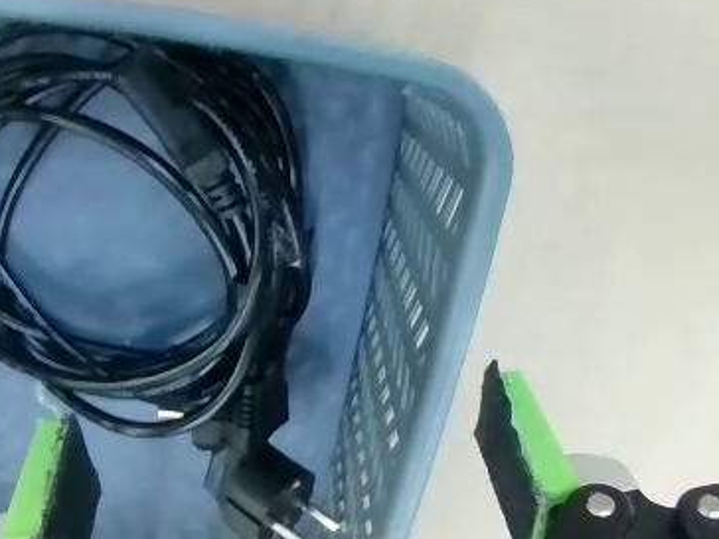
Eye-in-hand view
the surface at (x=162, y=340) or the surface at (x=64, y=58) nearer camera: surface at (x=64, y=58)
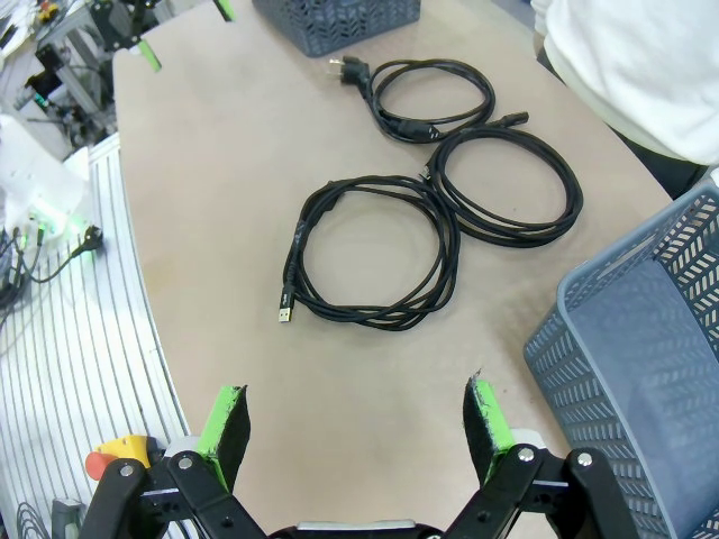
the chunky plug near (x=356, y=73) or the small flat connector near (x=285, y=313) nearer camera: small flat connector
